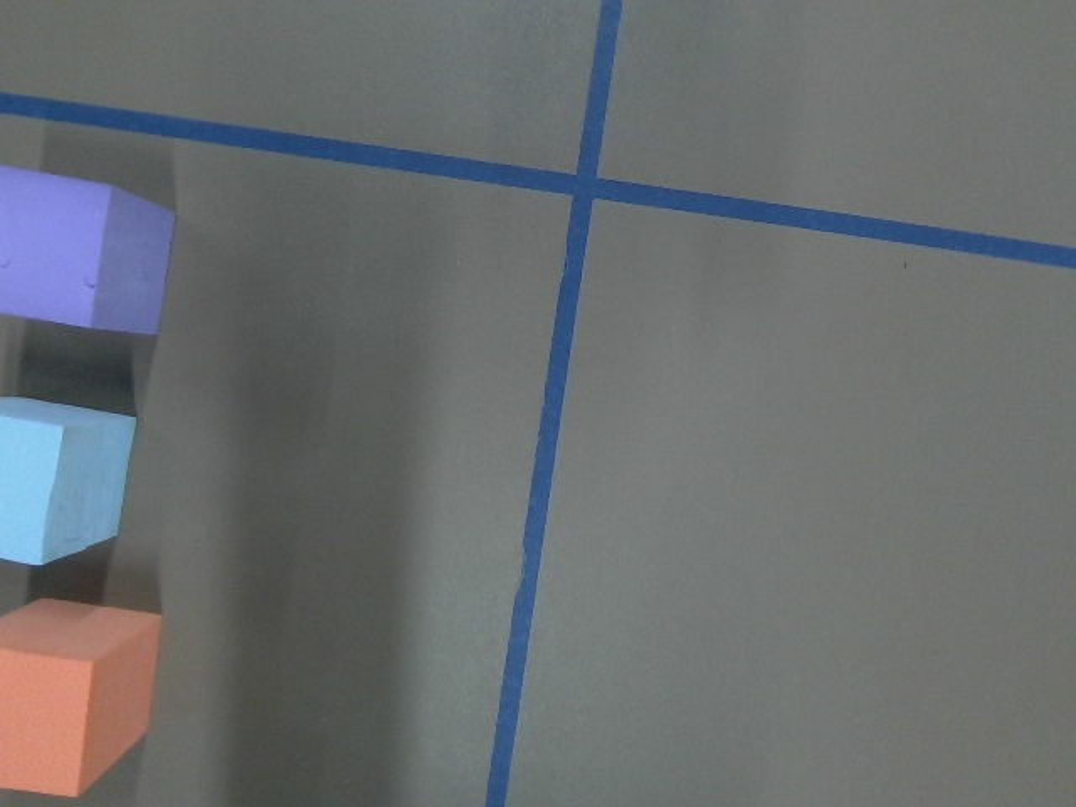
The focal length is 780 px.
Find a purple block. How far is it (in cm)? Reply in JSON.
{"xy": [84, 244], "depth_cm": 31.8}
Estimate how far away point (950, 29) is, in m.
0.383
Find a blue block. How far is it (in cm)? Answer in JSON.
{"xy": [64, 454], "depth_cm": 32.4}
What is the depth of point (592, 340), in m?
0.385
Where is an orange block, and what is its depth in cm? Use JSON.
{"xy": [76, 663], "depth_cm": 32.5}
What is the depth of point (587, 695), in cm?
39.2
